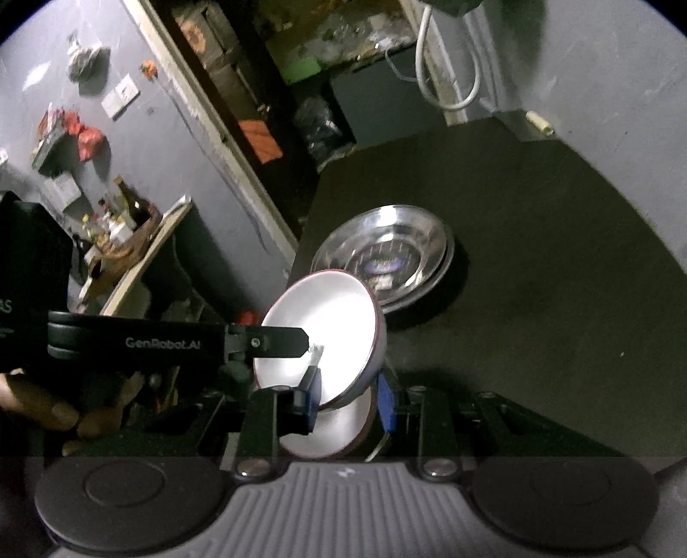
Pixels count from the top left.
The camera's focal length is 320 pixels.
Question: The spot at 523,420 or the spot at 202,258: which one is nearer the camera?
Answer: spot at 523,420

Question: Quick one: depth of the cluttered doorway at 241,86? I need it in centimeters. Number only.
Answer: 136.5

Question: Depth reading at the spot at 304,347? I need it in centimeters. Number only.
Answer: 16.8

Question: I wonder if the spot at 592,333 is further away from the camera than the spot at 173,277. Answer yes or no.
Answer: no

